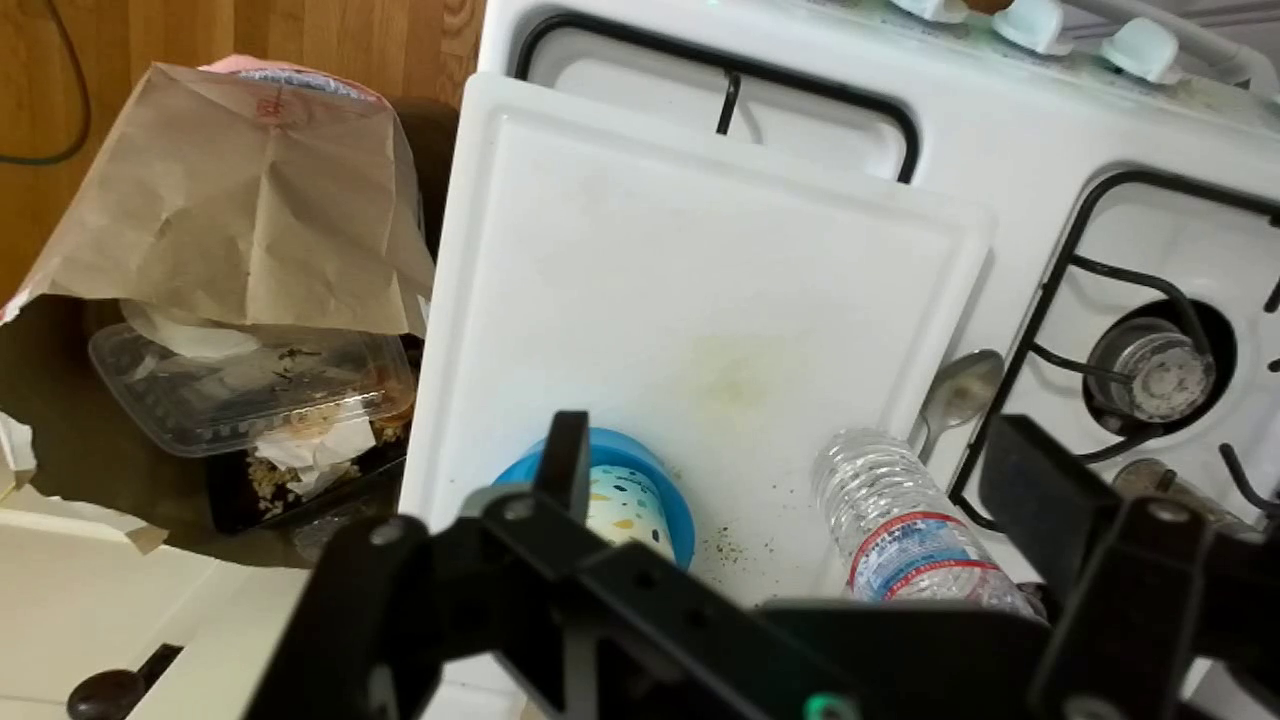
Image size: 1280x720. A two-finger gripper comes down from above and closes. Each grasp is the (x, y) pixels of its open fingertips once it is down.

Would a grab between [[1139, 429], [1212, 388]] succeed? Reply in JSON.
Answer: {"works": false, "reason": "slips"}

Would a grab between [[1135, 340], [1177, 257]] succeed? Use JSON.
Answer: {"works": true}

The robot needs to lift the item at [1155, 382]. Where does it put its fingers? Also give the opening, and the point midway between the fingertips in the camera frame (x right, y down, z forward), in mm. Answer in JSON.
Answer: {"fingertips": [[1148, 332], [1198, 306]], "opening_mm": 32, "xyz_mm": [329, -27, 459]}

